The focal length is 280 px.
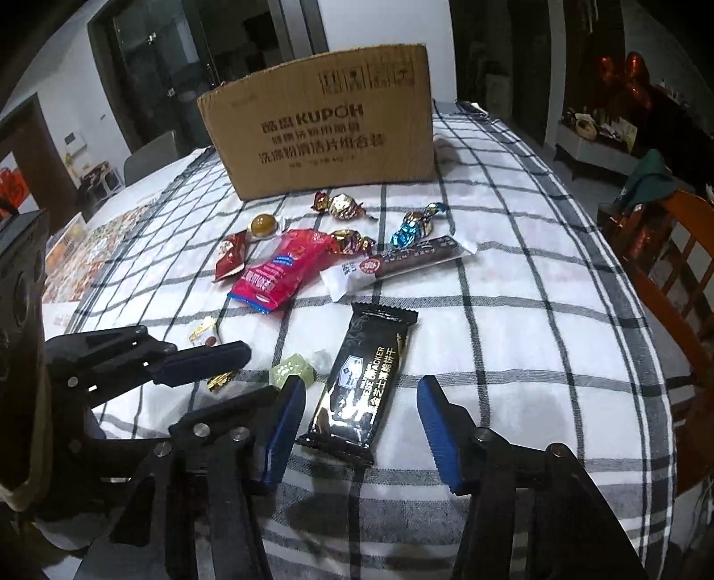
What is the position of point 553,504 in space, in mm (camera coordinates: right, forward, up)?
(50, 44, -51)

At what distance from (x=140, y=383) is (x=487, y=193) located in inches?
12.57

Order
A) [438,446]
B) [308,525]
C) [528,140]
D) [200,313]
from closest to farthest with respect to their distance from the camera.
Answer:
[438,446], [308,525], [200,313], [528,140]

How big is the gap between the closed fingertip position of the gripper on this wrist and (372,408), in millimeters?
15

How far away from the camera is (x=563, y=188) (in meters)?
0.23

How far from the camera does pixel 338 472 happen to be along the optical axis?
12.2 cm

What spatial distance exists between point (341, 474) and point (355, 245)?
6.16 inches

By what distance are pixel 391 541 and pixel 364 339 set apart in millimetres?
112

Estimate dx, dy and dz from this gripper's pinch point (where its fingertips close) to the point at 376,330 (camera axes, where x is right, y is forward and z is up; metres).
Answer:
(0.008, 0.029, 0.023)

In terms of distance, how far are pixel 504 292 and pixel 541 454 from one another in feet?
0.42

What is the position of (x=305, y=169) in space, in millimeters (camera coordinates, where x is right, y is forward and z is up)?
(-60, 266, 148)

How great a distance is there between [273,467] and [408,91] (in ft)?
0.89

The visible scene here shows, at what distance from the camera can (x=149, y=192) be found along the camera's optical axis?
0.52 meters

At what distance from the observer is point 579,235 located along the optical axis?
191mm

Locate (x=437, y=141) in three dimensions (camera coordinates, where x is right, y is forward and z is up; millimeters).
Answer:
(111, 338, 242)

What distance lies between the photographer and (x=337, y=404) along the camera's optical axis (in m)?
0.14

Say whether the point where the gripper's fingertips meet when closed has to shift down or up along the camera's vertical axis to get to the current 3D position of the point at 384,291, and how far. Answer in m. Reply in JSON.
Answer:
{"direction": "up", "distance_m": 0.048}

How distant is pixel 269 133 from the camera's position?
8.97 inches

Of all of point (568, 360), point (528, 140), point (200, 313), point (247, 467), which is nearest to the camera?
point (247, 467)

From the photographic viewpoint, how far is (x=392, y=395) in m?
0.14

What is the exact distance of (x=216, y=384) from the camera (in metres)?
0.16

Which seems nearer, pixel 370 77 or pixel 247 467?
pixel 247 467

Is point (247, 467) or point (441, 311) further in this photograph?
point (441, 311)

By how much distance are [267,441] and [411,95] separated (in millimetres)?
265

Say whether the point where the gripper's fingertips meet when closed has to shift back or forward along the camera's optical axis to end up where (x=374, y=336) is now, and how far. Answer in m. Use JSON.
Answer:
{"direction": "forward", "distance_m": 0.026}

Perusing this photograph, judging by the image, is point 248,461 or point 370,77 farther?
point 370,77

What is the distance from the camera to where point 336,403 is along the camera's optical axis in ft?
0.45
